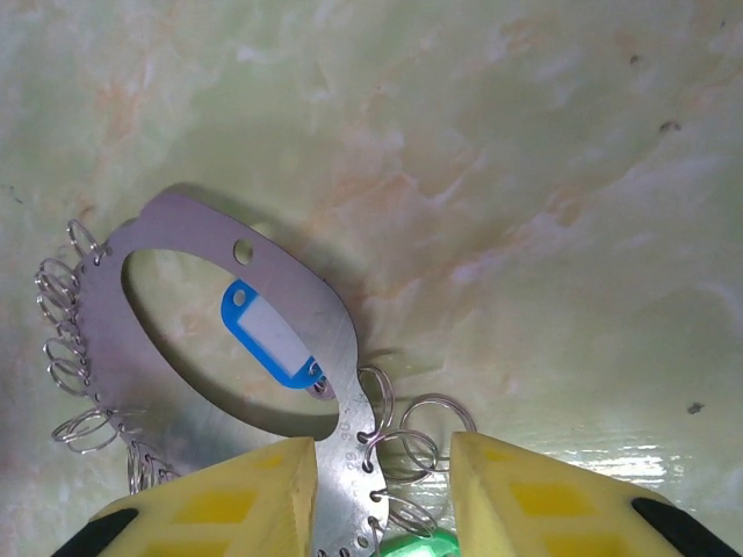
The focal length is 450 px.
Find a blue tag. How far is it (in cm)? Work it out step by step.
Location: (251, 318)
Edges: (225, 291), (312, 383)
Span in the image = sqrt((312 - 225)^2 + (383 - 291)^2) = 127 px
Physical span: about 4.8 cm
Distance from the camera = focal length * physical span / span in the image = 450 * 4.8 / 127 = 17.0 cm
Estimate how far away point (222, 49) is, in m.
0.16
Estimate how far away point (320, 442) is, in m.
0.16
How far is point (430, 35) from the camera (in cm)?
13.3
